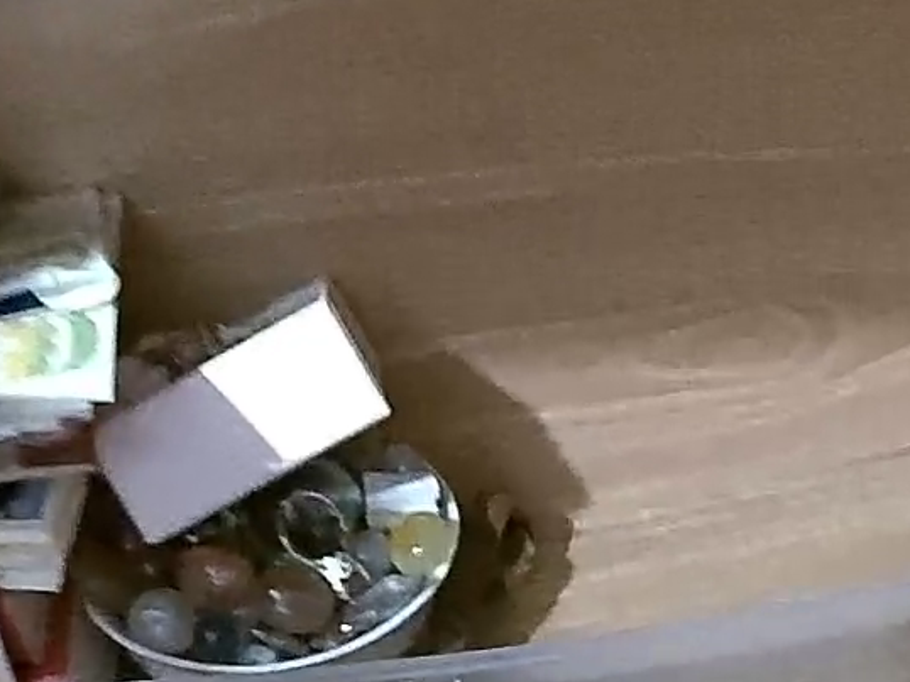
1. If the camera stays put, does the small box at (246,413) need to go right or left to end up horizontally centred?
Right
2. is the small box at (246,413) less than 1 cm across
No
